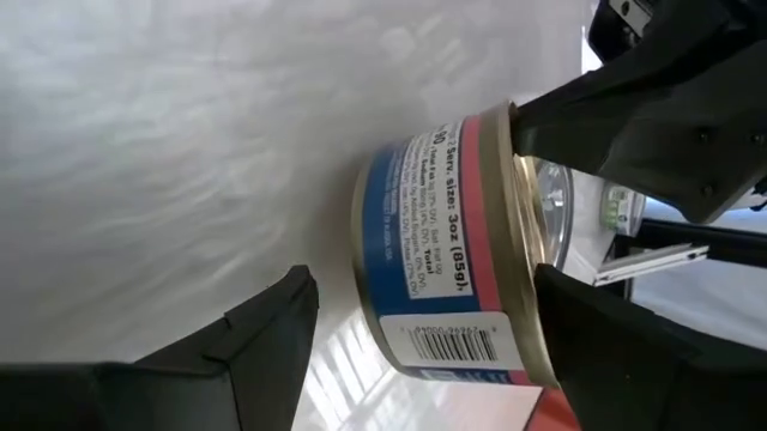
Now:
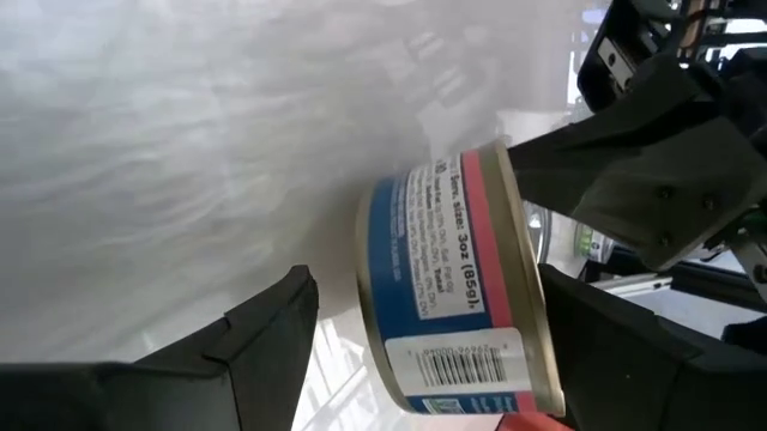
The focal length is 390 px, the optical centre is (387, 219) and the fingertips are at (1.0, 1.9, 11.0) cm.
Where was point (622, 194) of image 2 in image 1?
[653, 142]
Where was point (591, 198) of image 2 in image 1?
[619, 150]
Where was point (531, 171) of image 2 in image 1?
[549, 127]
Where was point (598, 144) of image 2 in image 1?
[620, 90]
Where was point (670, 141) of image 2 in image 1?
[702, 78]
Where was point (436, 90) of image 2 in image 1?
[438, 65]
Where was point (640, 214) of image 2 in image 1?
[676, 163]
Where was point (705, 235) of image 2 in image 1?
[755, 177]
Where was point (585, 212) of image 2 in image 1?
[614, 167]
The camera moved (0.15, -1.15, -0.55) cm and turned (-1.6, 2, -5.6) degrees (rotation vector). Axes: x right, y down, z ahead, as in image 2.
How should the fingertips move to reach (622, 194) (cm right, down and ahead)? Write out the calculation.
Same point in image 1: (653, 142)
Lens distortion: small
Without the rotation = (653, 142) rotated by (1.6, -2, 5.6) degrees = (641, 158)
Disparity in y = 158 - 194 = -36 px
Pixels from centre = 158 - 219 = -61 px
Depth = (focal length * move down - pixels from centre * move ahead) / disparity = (390 * (-1.15) - (-61) * (-0.55)) / (-36) = (-448.5 - 33.55) / (-36) = -482.05 / (-36) = 13.4 cm
Right of the camera = (x - centre x) * depth / focal length = (622 - 387) * 13.4 / 390 = 8.1 cm
Down from the camera = (y - centre y) * depth / focal length = (194 - 219) * 13.4 / 390 = -0.9 cm
Offset = (right, down, depth) - fingertips = (8.1, -0.9, 13.4) - (1.0, 1.9, 11.0) = (7.1, -2.8, 2.4) cm
Between the fingers? no
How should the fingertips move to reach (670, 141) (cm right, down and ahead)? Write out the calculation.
Same point in image 1: (702, 78)
Lens distortion: small
Without the rotation = (702, 78) rotated by (1.6, -2, 5.6) degrees = (695, 100)
Disparity in y = 100 - 141 = -41 px
Pixels from centre = 100 - 219 = -119 px
Depth = (focal length * move down - pixels from centre * move ahead) / disparity = (390 * (-1.15) - (-119) * (-0.55)) / (-41) = (-448.5 - 65.45) / (-41) = -513.95 / (-41) = 12.5 cm
Right of the camera = (x - centre x) * depth / focal length = (670 - 387) * 12.5 / 390 = 9.1 cm
Down from the camera = (y - centre y) * depth / focal length = (141 - 219) * 12.5 / 390 = -2.5 cm
Offset = (right, down, depth) - fingertips = (9.1, -2.5, 12.5) - (1.0, 1.9, 11.0) = (8.1, -4.4, 1.5) cm
Between the fingers? no
